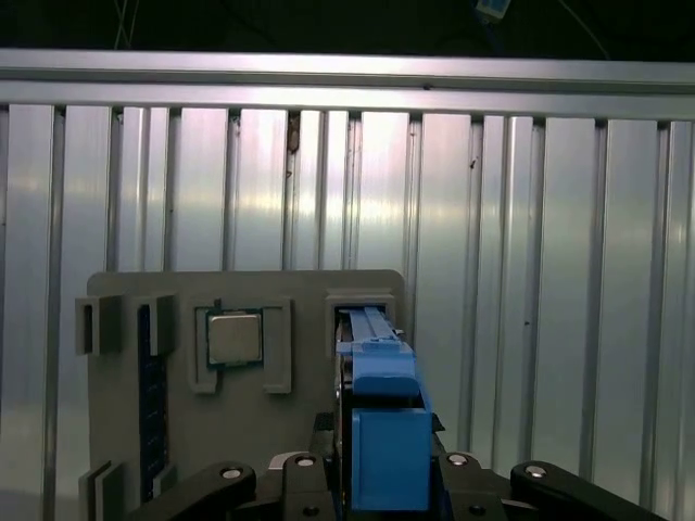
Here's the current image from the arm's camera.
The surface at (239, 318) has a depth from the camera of 0.268 m.
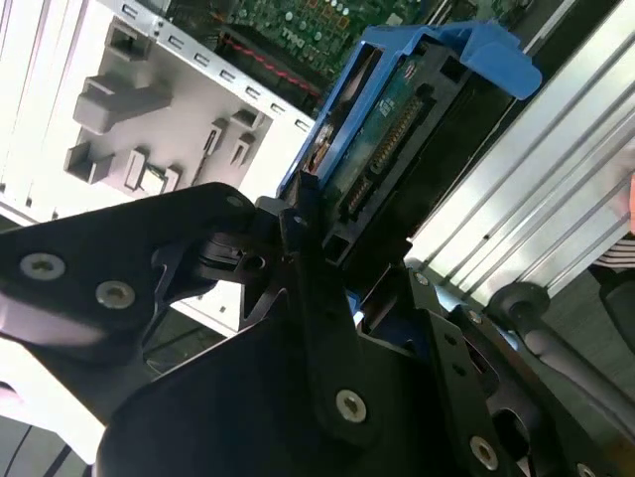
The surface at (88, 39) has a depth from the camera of 0.457 m.
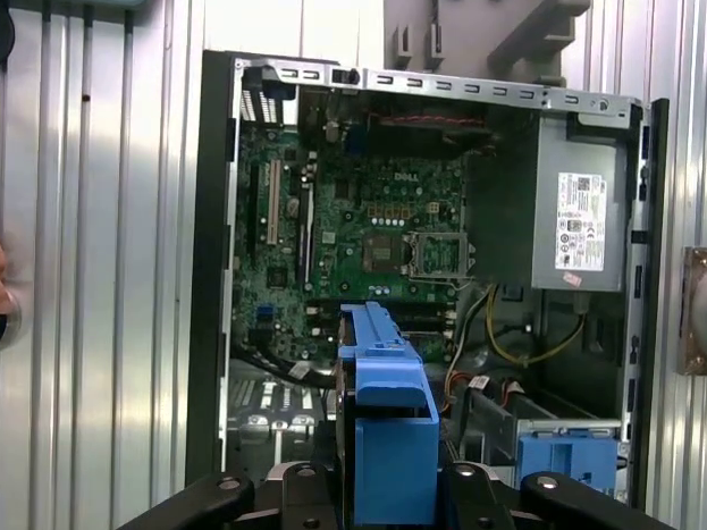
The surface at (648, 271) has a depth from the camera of 0.361 m.
